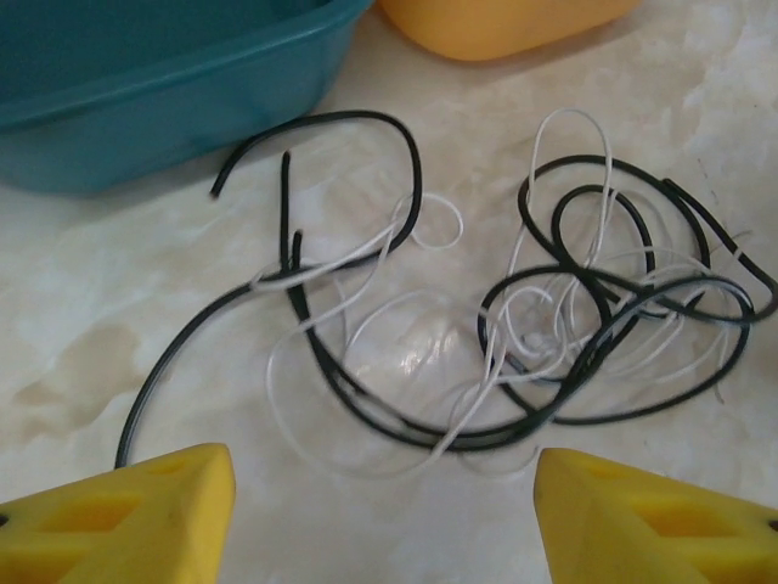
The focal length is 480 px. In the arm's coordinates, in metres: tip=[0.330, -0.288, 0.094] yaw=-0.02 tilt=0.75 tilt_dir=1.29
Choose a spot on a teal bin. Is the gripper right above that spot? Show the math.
Teal bin: at (146, 85)
Spot straight below the gripper: (333, 450)
Gap right in the image ≈ -0.056 m
Gap up in the image ≈ 0.085 m
Image right, in the arm's axes = (cos(yaw), sin(yaw)) = (cos(-0.02), sin(-0.02)) = (1.000, -0.020)
Image up, in the arm's axes = (-sin(yaw), cos(yaw)) = (0.020, 1.000)
Move = gap right × image right + gap up × image up = -0.056 × (1.000, -0.020) + 0.085 × (0.020, 1.000) = (-0.054, 0.086) m
New position = tip + move = (0.330, -0.288) + (-0.054, 0.086) = (0.276, -0.202) m
Length of the move = √((-0.054)² + 0.086²) = 0.102 m
Lined up (within 0.02 m)? 0.102 ≥ 0.02, so no
